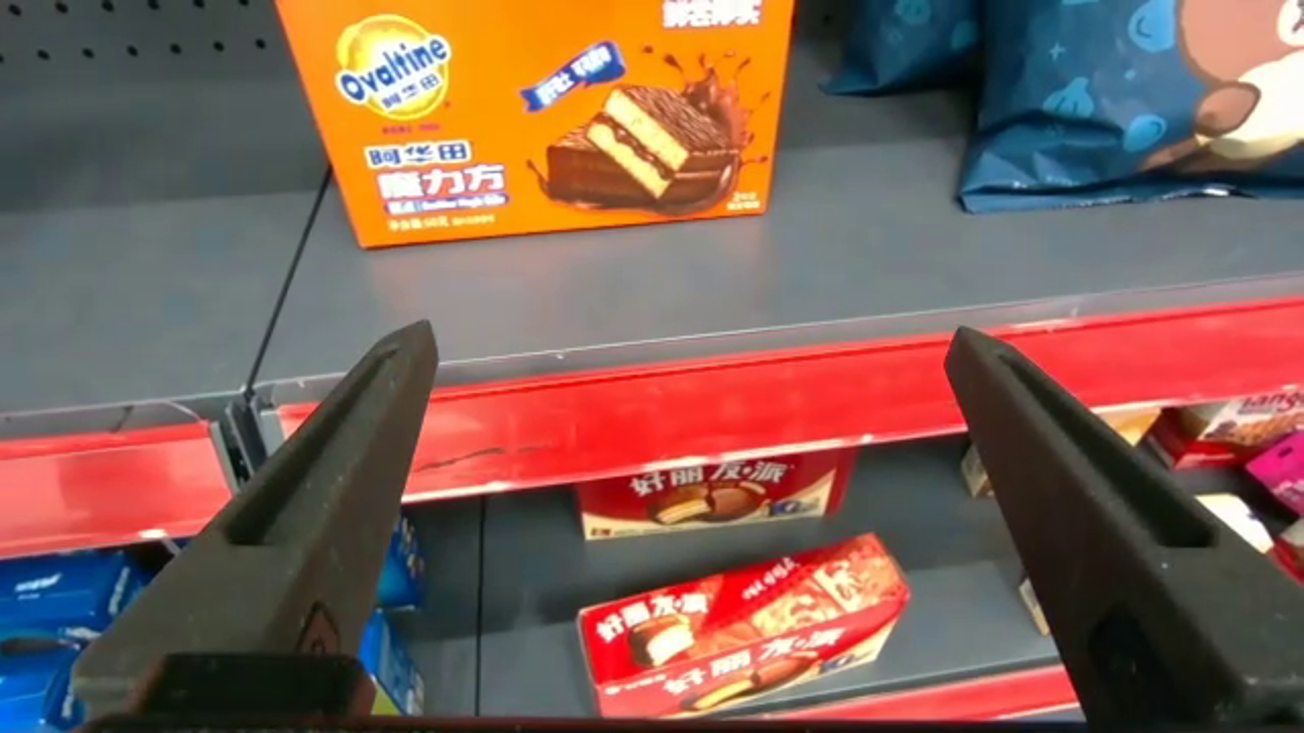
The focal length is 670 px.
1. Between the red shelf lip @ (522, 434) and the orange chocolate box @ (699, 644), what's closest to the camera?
Closer: the red shelf lip
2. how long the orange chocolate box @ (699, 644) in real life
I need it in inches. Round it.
It's 10 in long.
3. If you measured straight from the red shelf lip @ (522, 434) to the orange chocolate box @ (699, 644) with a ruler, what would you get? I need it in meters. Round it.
Around 0.31 m.
